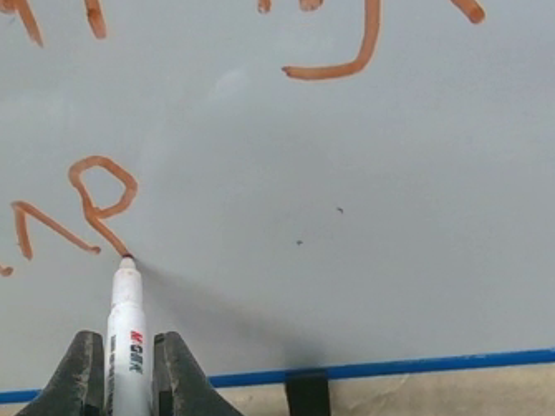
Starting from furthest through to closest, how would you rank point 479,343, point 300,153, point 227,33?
point 479,343 > point 300,153 > point 227,33

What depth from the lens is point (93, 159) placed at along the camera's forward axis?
18.1 cm

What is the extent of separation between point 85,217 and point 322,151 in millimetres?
66

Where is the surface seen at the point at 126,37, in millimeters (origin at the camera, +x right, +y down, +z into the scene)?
(-34, -38, 161)

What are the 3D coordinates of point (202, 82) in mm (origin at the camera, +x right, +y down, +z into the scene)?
(-18, -29, 169)

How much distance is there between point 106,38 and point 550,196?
116mm

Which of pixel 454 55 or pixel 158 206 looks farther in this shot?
pixel 158 206

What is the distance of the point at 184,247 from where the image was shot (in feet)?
0.659

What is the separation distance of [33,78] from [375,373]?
0.453ft

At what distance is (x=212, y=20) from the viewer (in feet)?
0.524

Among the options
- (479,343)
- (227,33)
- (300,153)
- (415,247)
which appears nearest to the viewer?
(227,33)

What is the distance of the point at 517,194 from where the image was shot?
19.4 centimetres

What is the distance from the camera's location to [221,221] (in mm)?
196

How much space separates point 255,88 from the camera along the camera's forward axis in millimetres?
171

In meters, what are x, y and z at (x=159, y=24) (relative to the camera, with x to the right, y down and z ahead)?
(-0.026, -0.040, 0.159)

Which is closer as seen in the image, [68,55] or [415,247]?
[68,55]

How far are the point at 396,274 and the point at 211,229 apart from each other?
5.4cm

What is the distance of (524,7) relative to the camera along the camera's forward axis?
16.3 cm

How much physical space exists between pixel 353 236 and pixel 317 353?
5.0 cm

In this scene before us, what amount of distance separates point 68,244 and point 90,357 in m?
0.072

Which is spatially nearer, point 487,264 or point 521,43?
point 521,43

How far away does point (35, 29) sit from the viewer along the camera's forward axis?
0.158 meters

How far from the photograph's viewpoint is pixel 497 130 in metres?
0.182
